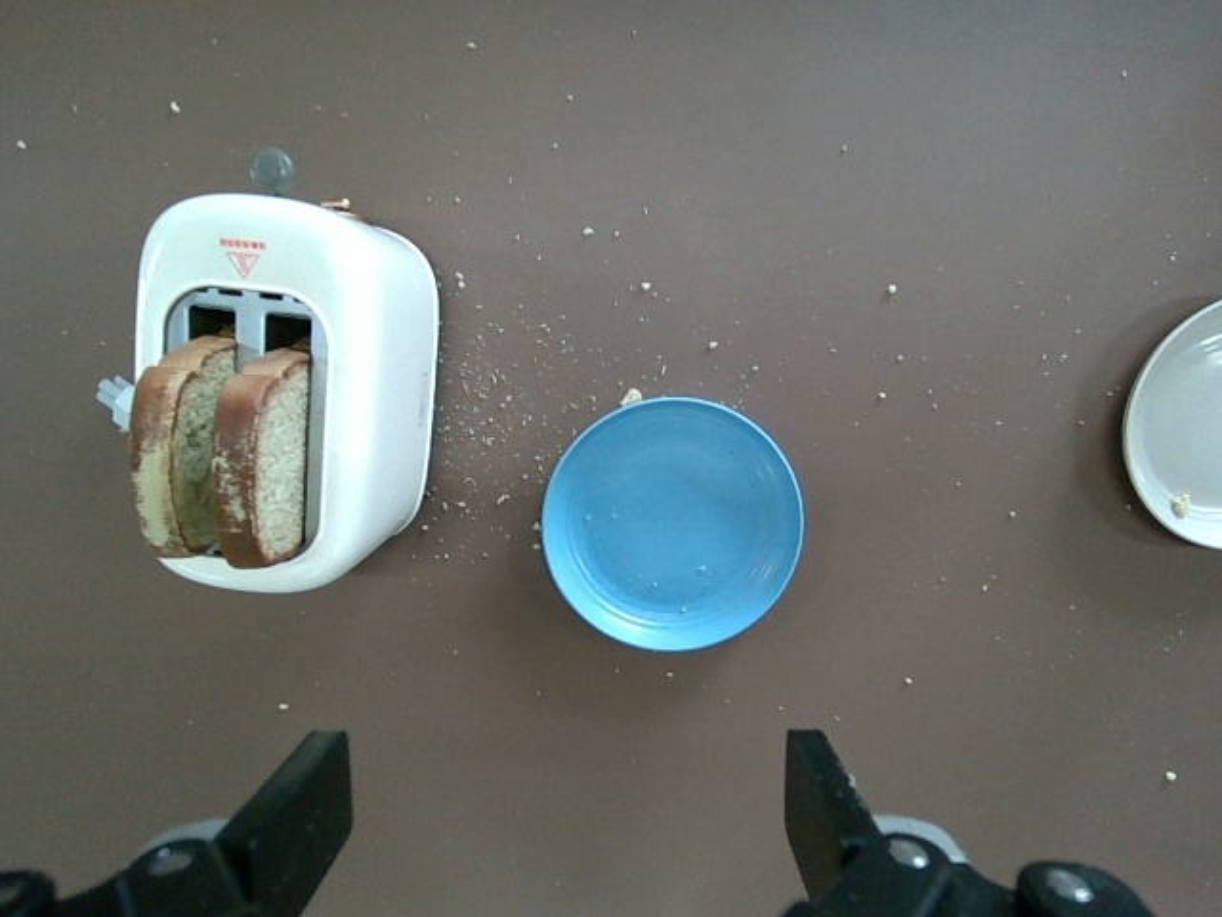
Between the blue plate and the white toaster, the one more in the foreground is the white toaster.
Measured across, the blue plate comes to 7.7 inches.
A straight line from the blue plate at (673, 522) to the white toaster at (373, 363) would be 10.3 inches long.
